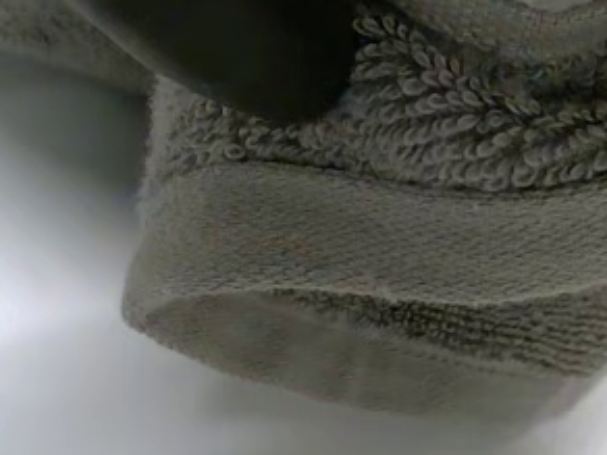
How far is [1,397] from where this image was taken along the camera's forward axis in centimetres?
19.5

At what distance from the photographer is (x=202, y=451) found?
0.201 meters

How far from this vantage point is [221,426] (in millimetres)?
206

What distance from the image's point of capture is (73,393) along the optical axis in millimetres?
200

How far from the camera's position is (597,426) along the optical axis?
0.249 m

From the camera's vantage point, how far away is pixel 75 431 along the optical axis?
0.195 metres

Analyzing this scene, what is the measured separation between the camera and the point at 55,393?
19.9cm
